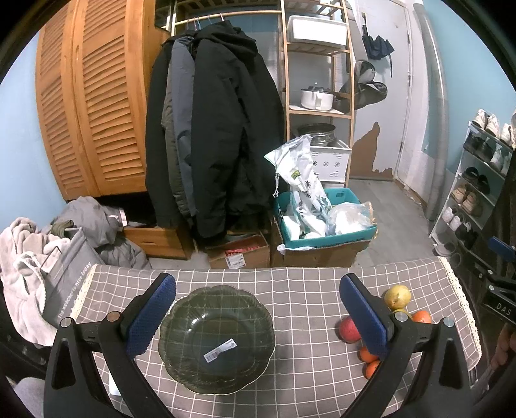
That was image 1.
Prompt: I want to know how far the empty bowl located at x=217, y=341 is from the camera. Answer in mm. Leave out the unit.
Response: 357

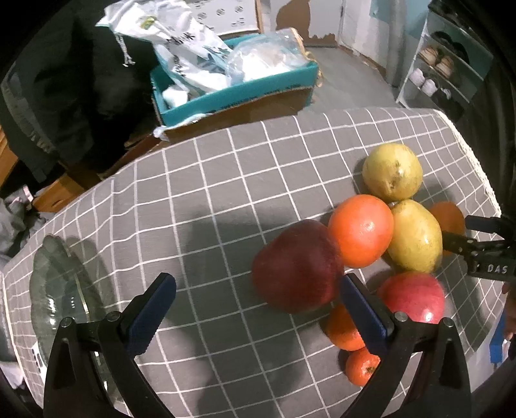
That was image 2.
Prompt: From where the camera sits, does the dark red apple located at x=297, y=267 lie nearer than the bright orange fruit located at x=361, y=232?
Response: yes

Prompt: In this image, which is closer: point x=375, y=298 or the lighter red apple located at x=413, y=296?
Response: point x=375, y=298

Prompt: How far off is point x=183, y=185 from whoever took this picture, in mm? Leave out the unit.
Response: 204

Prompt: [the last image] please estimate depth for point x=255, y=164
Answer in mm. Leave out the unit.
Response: 214

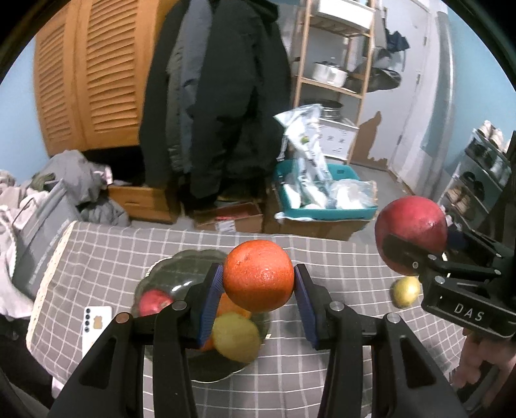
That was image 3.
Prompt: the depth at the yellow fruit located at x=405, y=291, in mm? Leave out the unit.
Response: 334

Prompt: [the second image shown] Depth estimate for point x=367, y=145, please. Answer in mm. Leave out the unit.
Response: 221

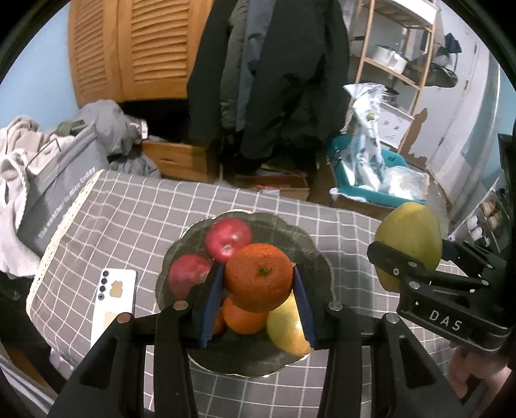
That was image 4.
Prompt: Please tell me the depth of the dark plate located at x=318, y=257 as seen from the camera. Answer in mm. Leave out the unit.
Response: 290

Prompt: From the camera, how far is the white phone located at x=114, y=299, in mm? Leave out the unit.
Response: 233

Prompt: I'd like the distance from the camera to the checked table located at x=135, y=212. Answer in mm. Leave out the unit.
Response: 346

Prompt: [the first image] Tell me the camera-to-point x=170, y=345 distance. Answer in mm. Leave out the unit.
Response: 320

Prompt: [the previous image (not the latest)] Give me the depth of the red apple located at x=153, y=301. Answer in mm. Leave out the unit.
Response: 270

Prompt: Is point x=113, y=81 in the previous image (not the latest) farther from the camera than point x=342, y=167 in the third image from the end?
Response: yes

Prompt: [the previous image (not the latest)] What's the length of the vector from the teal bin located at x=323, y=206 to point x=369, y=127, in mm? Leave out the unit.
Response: 1379

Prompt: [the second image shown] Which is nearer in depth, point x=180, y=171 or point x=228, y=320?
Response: point x=228, y=320

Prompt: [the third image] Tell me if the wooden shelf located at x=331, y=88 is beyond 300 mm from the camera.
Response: yes

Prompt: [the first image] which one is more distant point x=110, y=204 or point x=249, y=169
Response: point x=110, y=204

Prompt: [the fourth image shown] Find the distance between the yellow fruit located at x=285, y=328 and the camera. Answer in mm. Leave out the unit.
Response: 184

